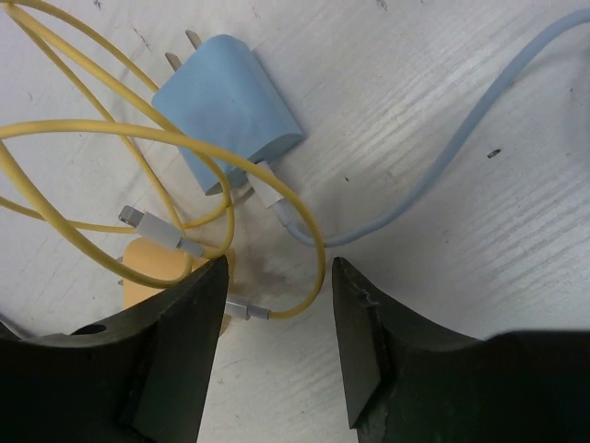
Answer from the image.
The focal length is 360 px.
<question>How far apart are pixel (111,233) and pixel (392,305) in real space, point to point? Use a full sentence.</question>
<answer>Pixel (392,305) lies at a distance from pixel (111,233) of about 6.5 inches.</answer>
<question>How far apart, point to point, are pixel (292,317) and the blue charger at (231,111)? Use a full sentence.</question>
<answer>Pixel (292,317) and the blue charger at (231,111) are 3.7 inches apart.</answer>
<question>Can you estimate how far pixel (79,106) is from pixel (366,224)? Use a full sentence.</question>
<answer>The segment joining pixel (366,224) and pixel (79,106) has a length of 6.3 inches.</answer>
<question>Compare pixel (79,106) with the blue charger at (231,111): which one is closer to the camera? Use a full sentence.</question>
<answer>Weighing pixel (79,106) against the blue charger at (231,111) for camera distance, the nearer is the blue charger at (231,111).</answer>
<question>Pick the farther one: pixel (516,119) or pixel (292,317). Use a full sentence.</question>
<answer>Between pixel (516,119) and pixel (292,317), the one lying at greater depth is pixel (292,317).</answer>
